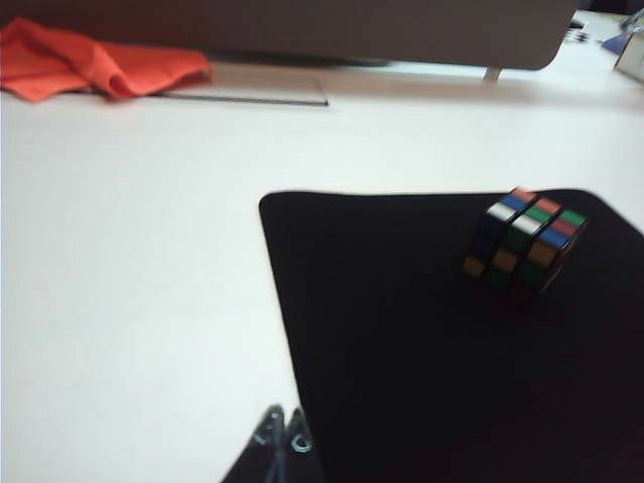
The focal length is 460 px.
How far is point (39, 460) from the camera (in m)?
0.211
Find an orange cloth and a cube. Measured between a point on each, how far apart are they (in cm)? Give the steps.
Orange cloth: pixel (45, 62), depth ≈ 53.4 cm
Cube: pixel (526, 233), depth ≈ 31.0 cm
Offset across the image ≈ 50.7 cm
Depth offset = 53.4 - 31.0 = 22.4 cm
Distance = √(offset across the image² + depth offset²) = √(50.7² + 22.4²) = 55.4 cm
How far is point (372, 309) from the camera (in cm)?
31.2
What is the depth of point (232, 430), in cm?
23.5
